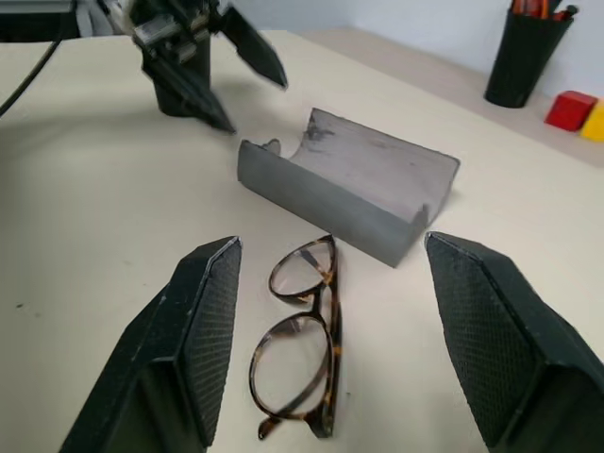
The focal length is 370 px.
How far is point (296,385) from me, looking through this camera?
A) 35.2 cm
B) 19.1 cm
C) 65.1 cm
B

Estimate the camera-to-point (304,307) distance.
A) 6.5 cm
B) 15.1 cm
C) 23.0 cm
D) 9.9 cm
C

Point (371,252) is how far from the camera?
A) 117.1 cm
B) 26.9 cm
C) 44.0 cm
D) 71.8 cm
B

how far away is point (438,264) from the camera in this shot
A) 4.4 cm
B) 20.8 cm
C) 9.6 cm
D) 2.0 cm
C

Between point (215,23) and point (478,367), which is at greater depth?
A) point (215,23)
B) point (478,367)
A

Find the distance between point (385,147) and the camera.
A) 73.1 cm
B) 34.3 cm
B

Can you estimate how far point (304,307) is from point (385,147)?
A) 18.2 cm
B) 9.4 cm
A

